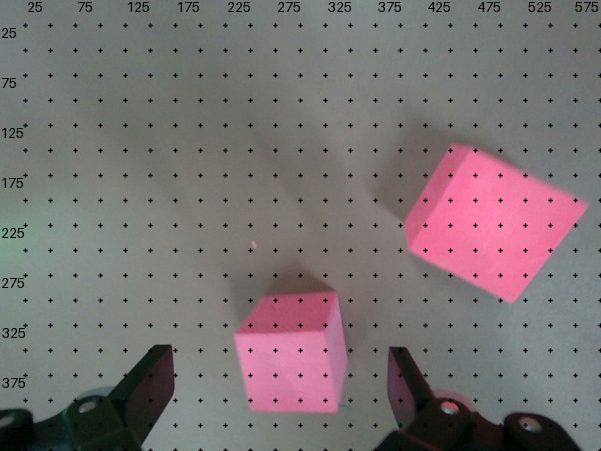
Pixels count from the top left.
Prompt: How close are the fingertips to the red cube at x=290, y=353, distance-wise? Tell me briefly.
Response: Roughly 0.063 meters.

